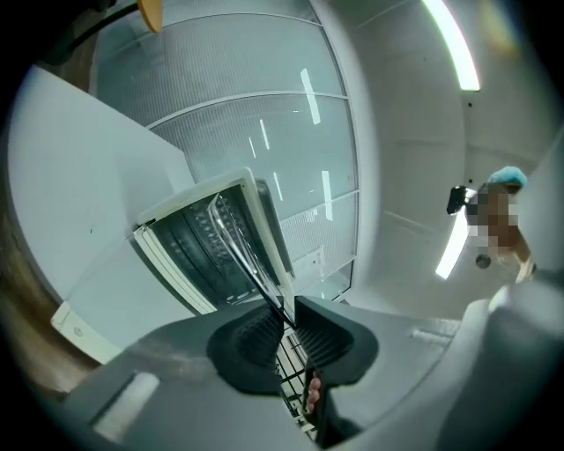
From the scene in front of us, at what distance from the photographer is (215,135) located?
763 millimetres

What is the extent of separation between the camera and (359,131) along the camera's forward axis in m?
1.192

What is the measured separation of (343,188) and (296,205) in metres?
0.607

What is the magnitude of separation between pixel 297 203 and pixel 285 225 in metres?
0.231

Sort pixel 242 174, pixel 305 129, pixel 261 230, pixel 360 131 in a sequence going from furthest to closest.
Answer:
pixel 360 131 → pixel 305 129 → pixel 261 230 → pixel 242 174

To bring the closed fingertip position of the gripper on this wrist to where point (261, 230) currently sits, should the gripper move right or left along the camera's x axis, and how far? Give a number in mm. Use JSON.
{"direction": "left", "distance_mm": 61}

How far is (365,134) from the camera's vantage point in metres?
1.239

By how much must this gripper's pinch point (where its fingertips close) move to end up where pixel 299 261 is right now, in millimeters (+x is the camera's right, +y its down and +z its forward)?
(151, 319, 1352)

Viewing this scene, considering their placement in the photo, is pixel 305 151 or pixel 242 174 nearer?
pixel 242 174

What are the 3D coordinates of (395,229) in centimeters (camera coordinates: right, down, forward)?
(197.2, 2.3, 198.1)

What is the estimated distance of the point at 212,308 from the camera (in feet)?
1.043

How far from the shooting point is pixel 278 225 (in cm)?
30.0

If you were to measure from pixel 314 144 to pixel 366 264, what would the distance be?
2.206 meters

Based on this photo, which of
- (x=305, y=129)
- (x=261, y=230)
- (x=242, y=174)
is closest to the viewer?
(x=242, y=174)

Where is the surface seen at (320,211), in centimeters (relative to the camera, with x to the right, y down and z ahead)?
(36.6, -17.0, 134.6)

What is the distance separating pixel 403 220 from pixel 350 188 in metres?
1.278

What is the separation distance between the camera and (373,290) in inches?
89.36

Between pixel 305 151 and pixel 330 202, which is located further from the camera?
pixel 330 202

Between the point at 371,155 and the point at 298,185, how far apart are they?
3.721 ft

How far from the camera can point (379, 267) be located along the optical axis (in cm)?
242.6

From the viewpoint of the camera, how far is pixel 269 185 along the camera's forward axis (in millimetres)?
1049

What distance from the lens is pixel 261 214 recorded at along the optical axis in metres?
0.278

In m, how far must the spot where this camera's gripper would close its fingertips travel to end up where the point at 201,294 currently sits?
0.326

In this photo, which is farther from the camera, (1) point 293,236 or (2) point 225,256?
(1) point 293,236

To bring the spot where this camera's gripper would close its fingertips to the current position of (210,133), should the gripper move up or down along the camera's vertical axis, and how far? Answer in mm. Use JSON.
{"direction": "up", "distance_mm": 721}

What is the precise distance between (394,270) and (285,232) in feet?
8.451

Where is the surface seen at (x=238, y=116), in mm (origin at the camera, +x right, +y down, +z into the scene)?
(-340, -815, 771)
